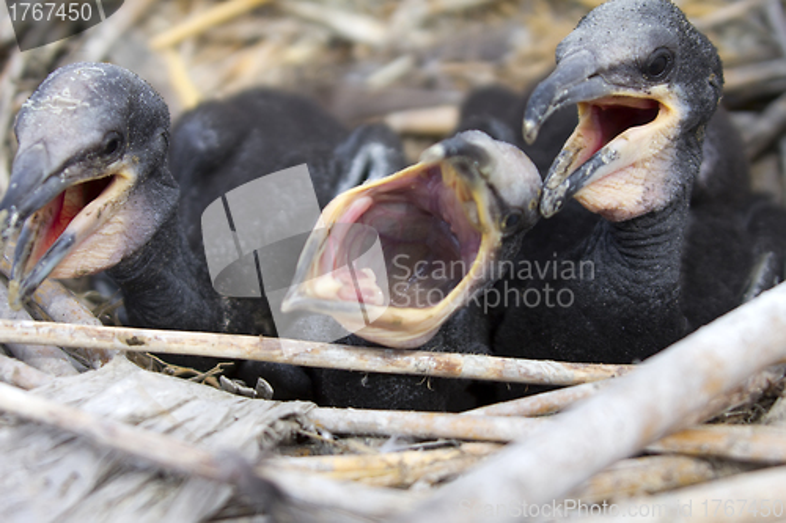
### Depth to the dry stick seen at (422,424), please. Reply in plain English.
Estimated at 39.0cm.

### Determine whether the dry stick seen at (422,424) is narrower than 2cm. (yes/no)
yes

